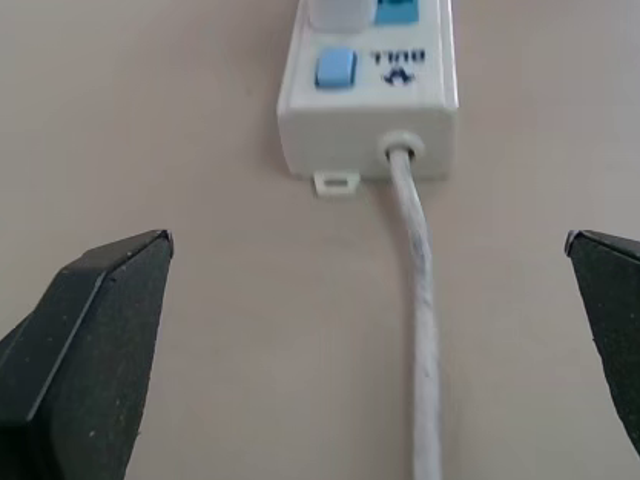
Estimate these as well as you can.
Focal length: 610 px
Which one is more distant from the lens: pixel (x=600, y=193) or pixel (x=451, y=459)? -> pixel (x=600, y=193)
